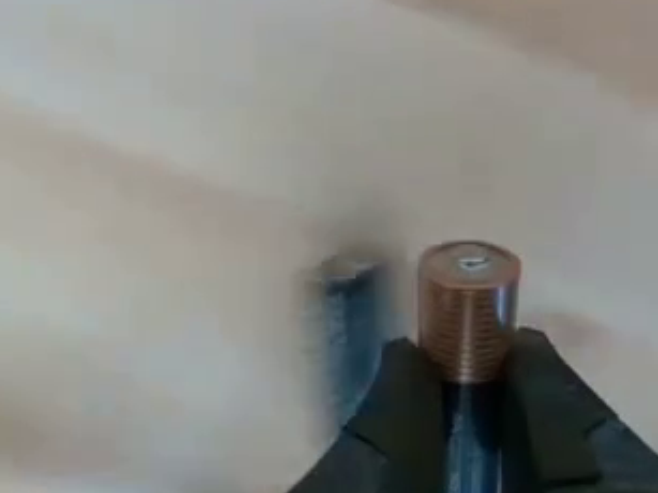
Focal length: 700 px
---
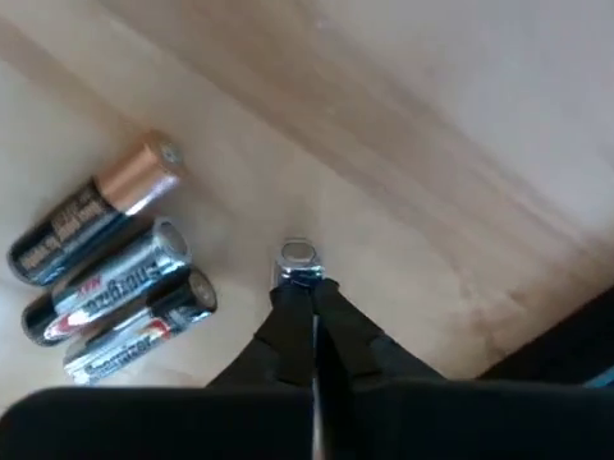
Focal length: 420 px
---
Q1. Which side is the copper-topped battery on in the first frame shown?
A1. right

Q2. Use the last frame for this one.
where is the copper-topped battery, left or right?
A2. left

